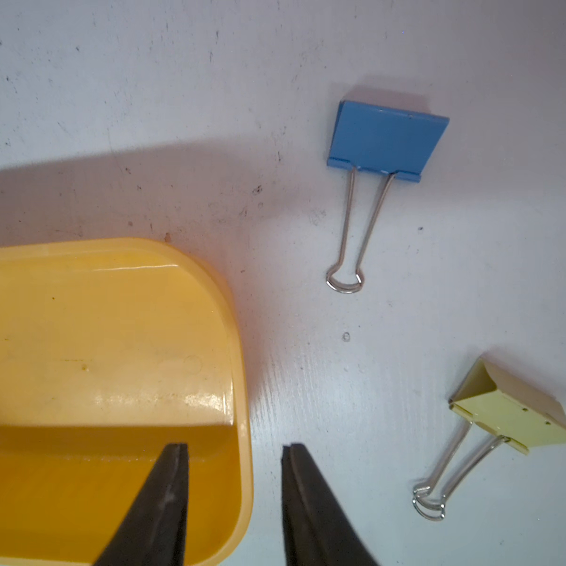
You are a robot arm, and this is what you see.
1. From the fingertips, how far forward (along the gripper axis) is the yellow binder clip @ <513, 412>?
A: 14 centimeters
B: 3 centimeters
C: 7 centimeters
C
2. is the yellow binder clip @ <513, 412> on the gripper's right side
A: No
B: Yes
B
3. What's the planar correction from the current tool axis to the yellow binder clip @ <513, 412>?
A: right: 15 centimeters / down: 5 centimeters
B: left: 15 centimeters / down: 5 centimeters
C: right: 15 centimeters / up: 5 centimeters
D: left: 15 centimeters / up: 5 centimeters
A
